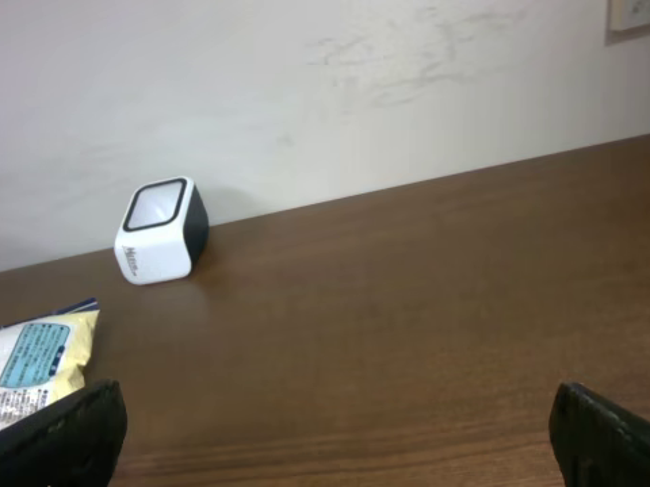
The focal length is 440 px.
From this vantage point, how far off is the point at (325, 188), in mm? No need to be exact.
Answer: 630 millimeters
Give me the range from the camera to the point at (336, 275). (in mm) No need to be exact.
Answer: 462 millimeters
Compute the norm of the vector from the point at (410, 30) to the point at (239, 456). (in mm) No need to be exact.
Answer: 491 millimeters
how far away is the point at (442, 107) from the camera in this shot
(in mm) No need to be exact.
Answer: 571 millimeters
